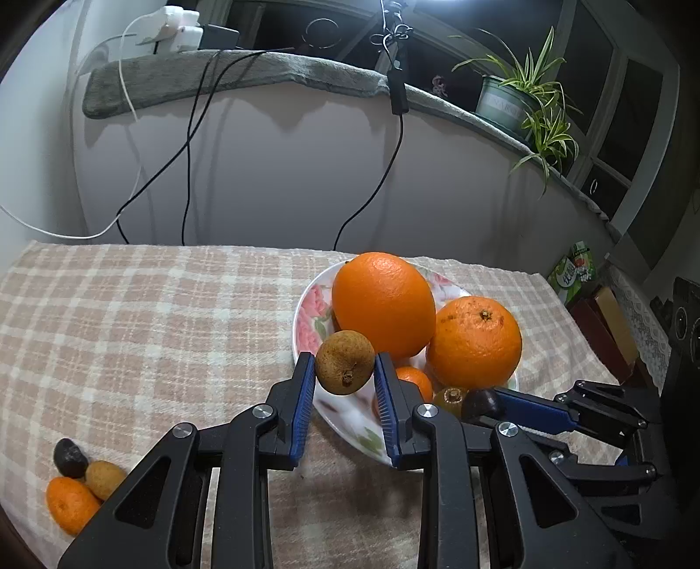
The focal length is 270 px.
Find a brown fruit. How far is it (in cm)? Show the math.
Position in the image: (344, 362)
Opposite edges: (340, 395), (349, 330)
Size in pixels = √((349 - 340)² + (395 - 330)²) = 66 px
Actual size ≈ 3.0 cm
Distance = focal length × actual size / size in pixels = 270 × 3.0 / 66 = 12.3 cm
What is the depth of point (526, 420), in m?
0.110
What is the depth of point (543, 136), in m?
0.277
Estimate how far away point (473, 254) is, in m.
0.561
